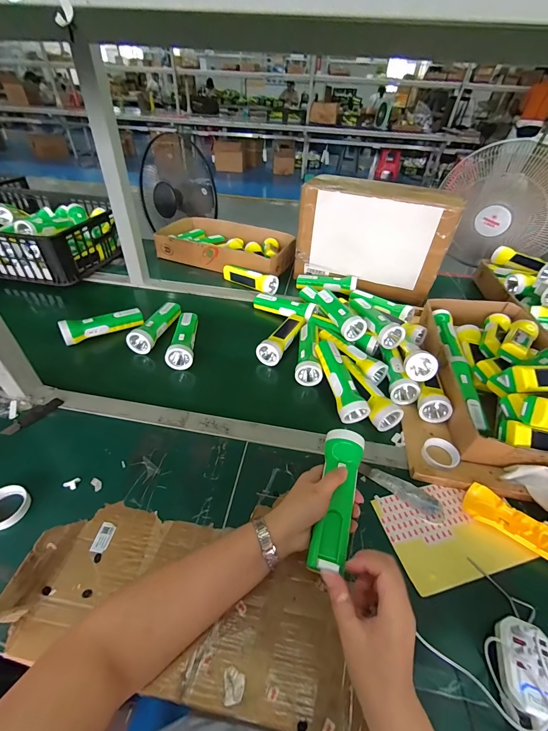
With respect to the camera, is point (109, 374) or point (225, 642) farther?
point (109, 374)

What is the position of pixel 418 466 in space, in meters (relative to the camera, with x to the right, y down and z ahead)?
(0.226, 0.157, 0.488)

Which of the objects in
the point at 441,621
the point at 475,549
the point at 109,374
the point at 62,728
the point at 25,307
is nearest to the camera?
the point at 62,728

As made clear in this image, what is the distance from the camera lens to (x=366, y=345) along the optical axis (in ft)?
2.23

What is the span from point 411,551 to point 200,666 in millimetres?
277

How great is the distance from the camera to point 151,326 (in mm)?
689

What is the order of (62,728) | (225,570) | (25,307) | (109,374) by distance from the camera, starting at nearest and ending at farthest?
1. (62,728)
2. (225,570)
3. (109,374)
4. (25,307)

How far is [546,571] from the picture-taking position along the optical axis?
0.40m

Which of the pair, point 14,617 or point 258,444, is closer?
point 14,617

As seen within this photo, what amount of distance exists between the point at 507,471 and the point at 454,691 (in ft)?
0.98

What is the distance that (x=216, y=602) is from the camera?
309 millimetres

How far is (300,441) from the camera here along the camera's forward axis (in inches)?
20.27

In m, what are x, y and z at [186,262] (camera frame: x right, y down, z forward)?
(-0.278, -0.327, 0.985)

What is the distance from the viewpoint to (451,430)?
53.6cm

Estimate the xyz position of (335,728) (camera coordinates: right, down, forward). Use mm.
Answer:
(58, 340, 291)

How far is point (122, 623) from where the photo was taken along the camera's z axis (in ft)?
0.92

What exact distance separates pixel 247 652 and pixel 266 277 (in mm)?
752

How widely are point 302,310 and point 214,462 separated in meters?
0.43

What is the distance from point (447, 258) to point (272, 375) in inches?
42.65

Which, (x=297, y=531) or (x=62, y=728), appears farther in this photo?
(x=297, y=531)

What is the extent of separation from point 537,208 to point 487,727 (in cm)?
125.7

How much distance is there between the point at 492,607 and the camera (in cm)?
36.7

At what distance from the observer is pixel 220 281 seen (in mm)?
950
